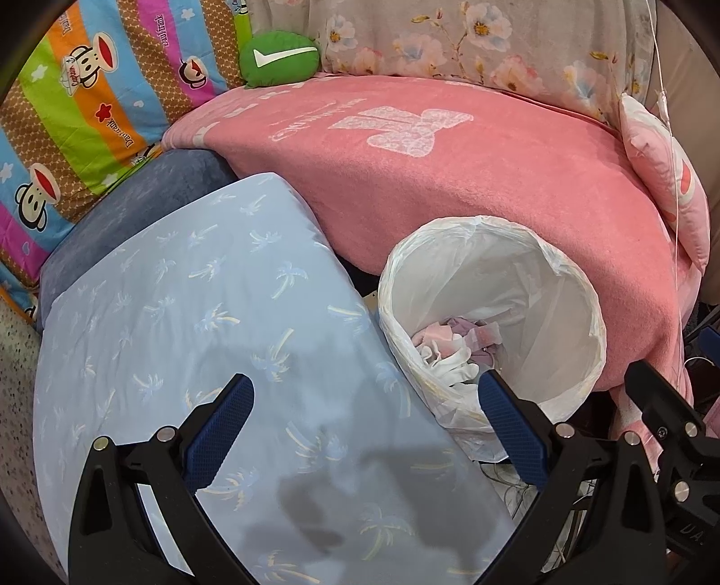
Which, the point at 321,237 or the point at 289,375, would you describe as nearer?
the point at 289,375

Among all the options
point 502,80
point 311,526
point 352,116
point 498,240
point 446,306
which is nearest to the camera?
point 311,526

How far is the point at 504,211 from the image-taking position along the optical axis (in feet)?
1.00

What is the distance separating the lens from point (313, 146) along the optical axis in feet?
1.38

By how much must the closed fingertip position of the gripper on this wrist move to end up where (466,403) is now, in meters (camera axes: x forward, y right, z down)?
(0.057, 0.076, 0.048)

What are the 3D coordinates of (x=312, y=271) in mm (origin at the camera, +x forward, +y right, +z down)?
(301, -59, -25)

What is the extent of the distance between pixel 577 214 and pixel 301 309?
1.215ft

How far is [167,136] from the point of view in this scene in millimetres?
712

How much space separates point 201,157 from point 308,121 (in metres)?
0.37

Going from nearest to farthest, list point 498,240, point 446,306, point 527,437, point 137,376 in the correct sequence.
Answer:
point 527,437 < point 137,376 < point 498,240 < point 446,306

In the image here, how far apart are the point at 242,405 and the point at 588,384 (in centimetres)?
26.6

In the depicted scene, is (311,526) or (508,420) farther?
(311,526)

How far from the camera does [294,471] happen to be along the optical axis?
0.18 metres

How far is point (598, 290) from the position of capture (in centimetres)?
26.2

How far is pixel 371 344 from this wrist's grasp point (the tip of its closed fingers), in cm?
11.3

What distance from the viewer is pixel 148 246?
1.195 feet

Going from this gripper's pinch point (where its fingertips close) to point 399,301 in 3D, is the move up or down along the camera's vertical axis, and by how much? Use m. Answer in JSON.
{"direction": "up", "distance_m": 0.026}

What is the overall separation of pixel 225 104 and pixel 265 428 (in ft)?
3.56

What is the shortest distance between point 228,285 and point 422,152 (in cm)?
32.9

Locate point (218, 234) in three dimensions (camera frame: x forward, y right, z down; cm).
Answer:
(35.8, -21.7, -8.7)

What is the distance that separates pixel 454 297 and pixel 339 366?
24.1 centimetres

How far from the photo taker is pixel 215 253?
33.4 cm

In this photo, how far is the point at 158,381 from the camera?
22.5 cm

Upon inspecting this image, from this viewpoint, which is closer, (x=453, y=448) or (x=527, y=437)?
(x=527, y=437)

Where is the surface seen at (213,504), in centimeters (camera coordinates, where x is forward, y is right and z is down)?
(15.6, -13.0, 17.9)

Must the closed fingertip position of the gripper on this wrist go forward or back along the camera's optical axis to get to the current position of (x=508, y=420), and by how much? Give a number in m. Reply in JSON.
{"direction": "back", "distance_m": 0.051}

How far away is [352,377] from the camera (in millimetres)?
224
